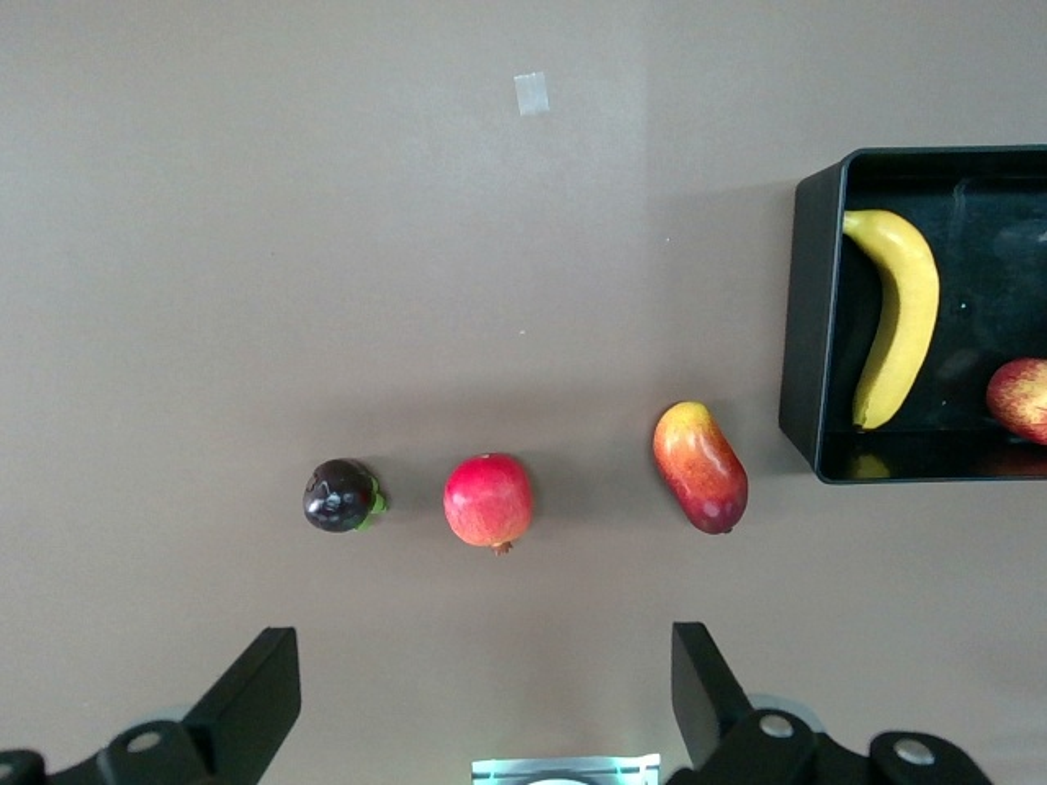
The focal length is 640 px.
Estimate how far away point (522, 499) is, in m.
0.531
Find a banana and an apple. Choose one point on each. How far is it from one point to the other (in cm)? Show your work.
Banana: at (895, 316), depth ~ 51.4 cm
Apple: at (1023, 398), depth ~ 51.8 cm
Offset across the image ~ 12.7 cm
Depth offset = 51.8 - 51.4 = 0.4 cm
Total distance = sqrt(offset across the image**2 + depth offset**2) = sqrt(12.7**2 + 0.4**2) = 12.7 cm
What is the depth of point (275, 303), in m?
0.542
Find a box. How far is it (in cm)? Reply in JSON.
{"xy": [800, 327], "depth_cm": 50.9}
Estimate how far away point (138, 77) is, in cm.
49.8
